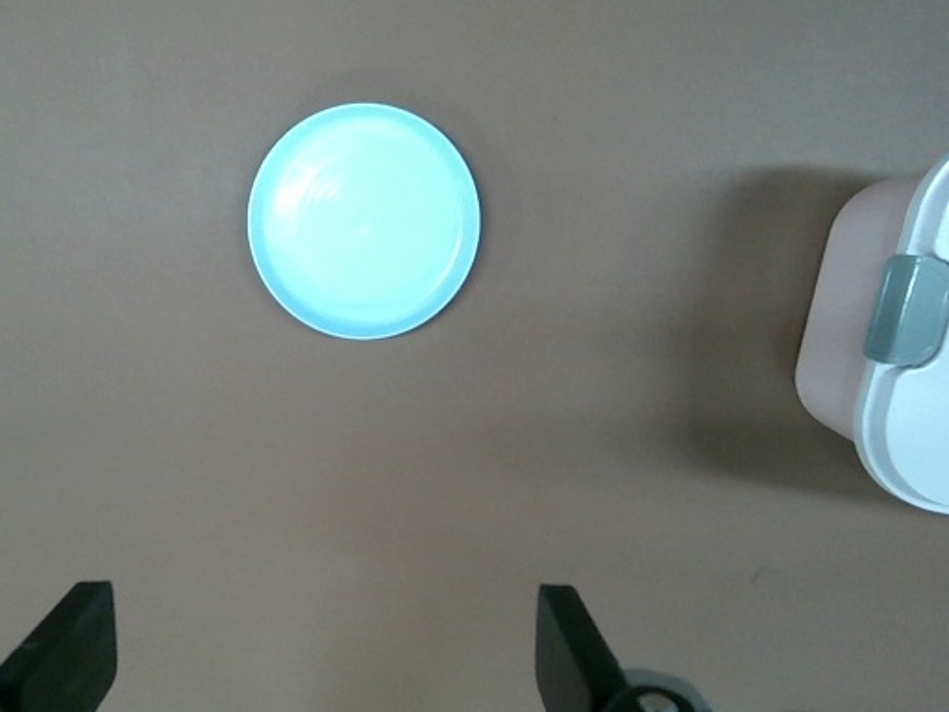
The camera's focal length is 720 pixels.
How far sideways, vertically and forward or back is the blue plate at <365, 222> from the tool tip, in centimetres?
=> 0.5 cm right, 13.1 cm up, 43.0 cm forward.
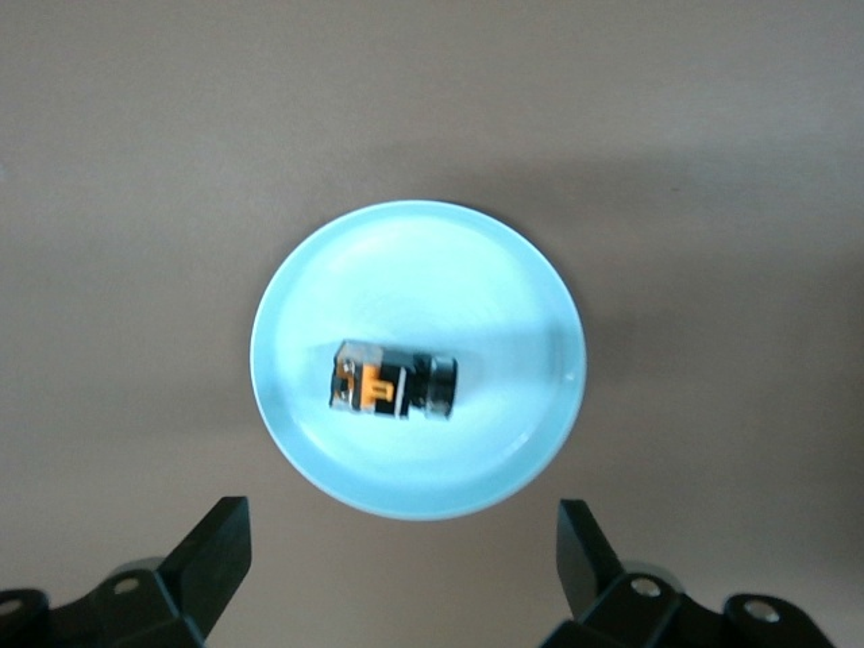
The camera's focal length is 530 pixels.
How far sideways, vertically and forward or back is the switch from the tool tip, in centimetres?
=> 1.2 cm left, 2.4 cm up, 11.3 cm forward.
